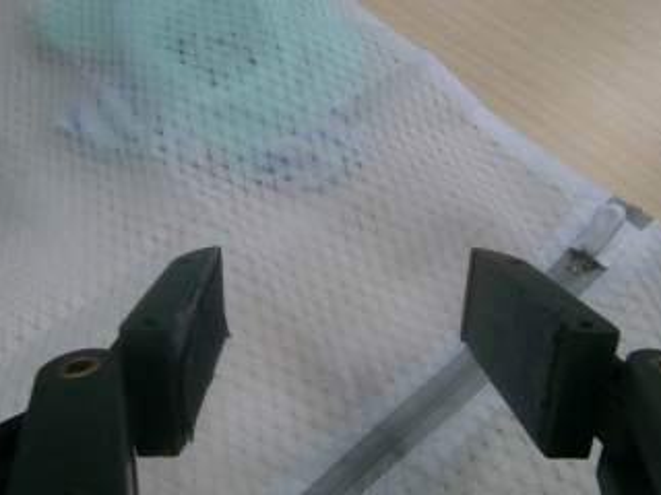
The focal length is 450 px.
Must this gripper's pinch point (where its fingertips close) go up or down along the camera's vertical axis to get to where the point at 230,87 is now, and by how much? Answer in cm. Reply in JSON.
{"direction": "up", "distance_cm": 8.2}

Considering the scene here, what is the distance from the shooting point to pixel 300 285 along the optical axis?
17.5 cm

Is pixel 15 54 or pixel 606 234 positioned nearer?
pixel 606 234

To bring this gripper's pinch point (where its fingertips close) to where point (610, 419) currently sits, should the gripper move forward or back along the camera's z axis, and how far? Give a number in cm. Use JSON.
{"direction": "back", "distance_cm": 4.1}

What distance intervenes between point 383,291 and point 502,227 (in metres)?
0.059

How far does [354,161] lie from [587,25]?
16.1 centimetres

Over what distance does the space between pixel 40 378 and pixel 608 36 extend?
0.295m

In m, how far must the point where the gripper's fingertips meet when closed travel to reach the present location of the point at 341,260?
0.069

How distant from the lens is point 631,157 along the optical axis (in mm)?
211

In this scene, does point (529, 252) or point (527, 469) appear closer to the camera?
point (527, 469)

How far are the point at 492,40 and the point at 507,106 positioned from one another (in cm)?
4.7

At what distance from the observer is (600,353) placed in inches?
2.84

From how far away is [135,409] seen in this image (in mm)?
68

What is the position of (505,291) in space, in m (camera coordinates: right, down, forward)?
(0.034, 0.009, 0.090)

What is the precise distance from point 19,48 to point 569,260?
287 millimetres

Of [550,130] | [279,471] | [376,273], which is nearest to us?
[279,471]

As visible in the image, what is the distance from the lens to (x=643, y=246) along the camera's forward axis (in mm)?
186

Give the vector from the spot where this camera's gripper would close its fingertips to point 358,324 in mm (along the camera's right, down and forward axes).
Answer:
(9, 21, 57)

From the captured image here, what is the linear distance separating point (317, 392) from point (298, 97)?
0.412 feet

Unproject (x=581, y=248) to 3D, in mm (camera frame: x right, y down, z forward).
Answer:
(101, 0, 186)

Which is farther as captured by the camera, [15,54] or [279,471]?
[15,54]

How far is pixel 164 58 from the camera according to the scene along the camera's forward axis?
0.705 ft

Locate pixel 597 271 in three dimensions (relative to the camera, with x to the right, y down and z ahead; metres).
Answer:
(0.104, 0.009, 0.181)

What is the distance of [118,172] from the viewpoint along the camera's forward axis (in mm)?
194

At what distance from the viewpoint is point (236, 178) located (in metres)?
0.192

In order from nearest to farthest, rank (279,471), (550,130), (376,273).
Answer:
(279,471) → (376,273) → (550,130)

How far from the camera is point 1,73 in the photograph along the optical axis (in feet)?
0.733
